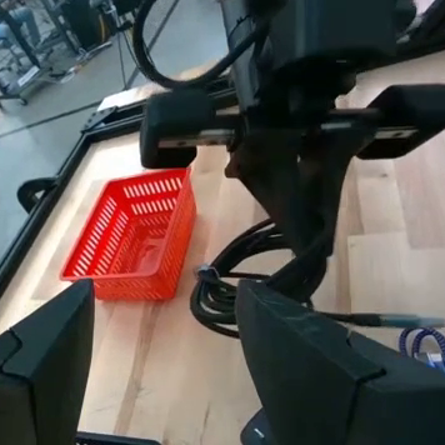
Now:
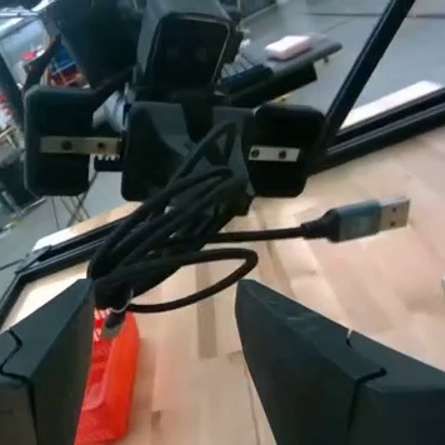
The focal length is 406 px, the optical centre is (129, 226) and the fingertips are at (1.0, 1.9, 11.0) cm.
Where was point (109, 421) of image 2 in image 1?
[160, 286]
